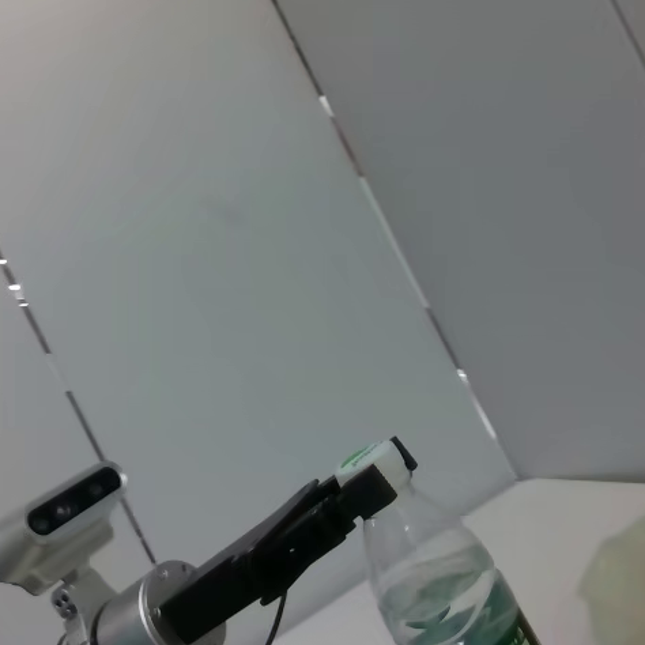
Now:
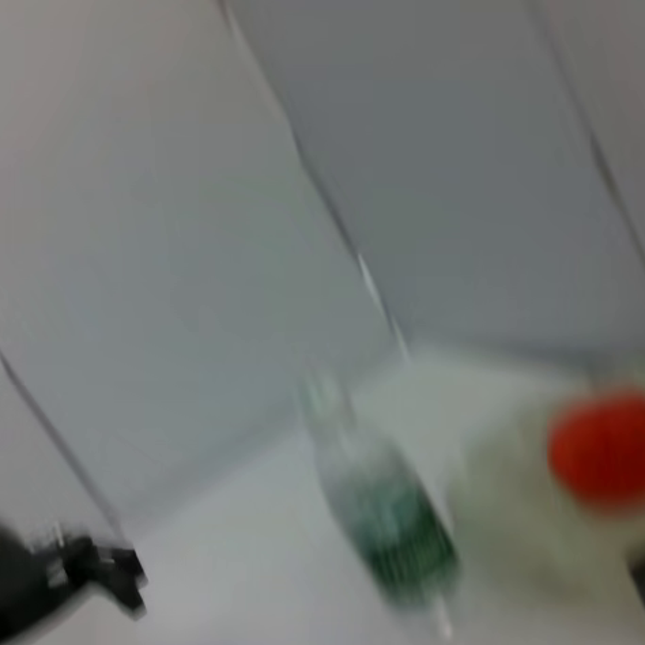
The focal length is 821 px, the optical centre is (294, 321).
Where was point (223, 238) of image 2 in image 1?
[337, 370]
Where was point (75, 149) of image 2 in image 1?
[202, 277]
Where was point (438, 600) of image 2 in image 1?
out of view
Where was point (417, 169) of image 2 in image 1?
[537, 292]
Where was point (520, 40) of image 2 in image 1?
[644, 142]
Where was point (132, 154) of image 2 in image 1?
[254, 284]
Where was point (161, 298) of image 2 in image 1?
[273, 426]
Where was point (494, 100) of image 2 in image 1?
[619, 207]
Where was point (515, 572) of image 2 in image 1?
out of view
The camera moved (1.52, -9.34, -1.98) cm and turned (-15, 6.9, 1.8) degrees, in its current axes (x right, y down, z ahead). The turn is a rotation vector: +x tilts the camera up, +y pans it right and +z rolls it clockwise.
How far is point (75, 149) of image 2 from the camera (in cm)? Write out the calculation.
Match in image 1: (202, 277)
Lens distortion: small
With the camera's turn undone = (202, 277) rotated by (15, -6.9, -1.8) degrees = (87, 54)
Parallax in y = 54 − 149 = -95 px
Pixels from centre = 54 − 321 = -267 px
Depth = (focal length × move down − pixels from centre × move ahead) ÷ parallax = (821 × (-9.34) − (-267) × (-1.98)) ÷ (-95) = (-7668.14 − 528.66) ÷ (-95) = -8196.8 ÷ (-95) = 86.3 cm
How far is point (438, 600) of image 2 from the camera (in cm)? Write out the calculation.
Match in image 1: out of view, so can't triangulate
Estimated depth ≈ 53.3 cm
